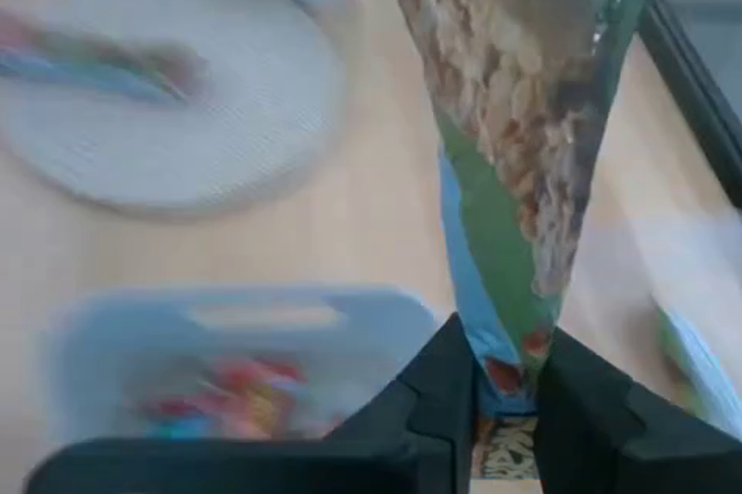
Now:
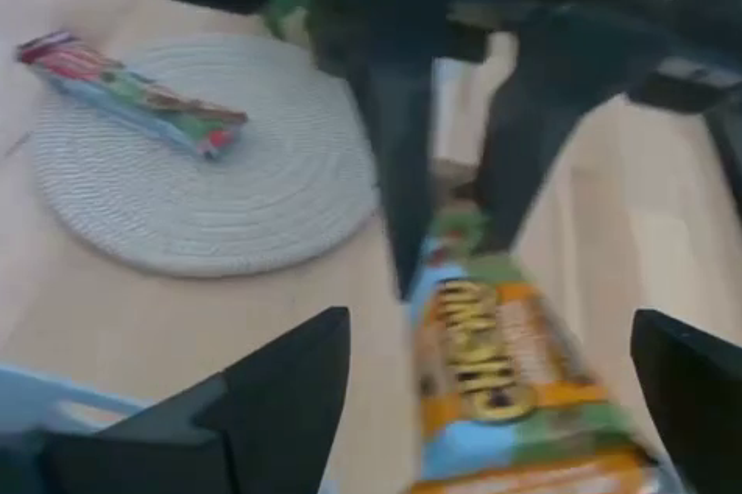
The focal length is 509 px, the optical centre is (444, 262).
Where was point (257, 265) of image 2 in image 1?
[265, 186]
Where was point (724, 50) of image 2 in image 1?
out of view
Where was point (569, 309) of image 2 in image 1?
hidden
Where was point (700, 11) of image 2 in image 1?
out of view
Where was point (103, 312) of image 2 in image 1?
[152, 257]
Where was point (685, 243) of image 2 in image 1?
hidden
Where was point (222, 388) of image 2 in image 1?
on the gripper
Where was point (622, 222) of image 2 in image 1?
hidden
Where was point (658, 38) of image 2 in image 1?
out of view
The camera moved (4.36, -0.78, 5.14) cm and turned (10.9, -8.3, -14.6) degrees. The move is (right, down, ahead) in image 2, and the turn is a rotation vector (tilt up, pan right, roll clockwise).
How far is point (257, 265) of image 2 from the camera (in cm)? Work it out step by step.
In image 1: (265, 186)
Lens distortion: small
With the camera's turn undone = (265, 186) rotated by (-10.9, 8.3, 14.6) degrees = (357, 252)
Shift in x = 357 - 257 = 100 px
Pixels from centre = 357 - 444 = -87 px
Depth = (focal length · move right - pixels from centre · move ahead) / shift = (509 · 4.36 - (-87) · 5.14) / 100 = (2219.24 - (-447.18)) / 100 = 2666.42 / 100 = 26.7 cm
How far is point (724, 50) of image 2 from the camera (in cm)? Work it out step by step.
In image 1: out of view, so can't triangulate
Estimated depth ≈ 13.7 cm
